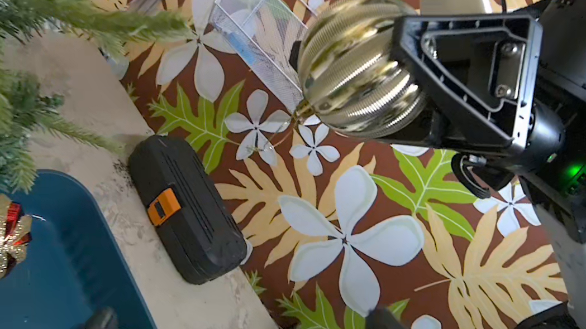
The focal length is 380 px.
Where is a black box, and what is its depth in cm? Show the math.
Pixel: (198, 230)
Edge pixels: (146, 139), (222, 274)
Apparent size = sqrt((222 - 146)^2 + (274 - 139)^2) = 155 px
Physical size: about 24.2 cm
Depth = focal length * physical size / apparent size = 380 * 24.2 / 155 = 59.3 cm
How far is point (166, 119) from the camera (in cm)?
88.7
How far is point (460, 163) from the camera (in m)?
0.29
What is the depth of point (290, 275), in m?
0.78
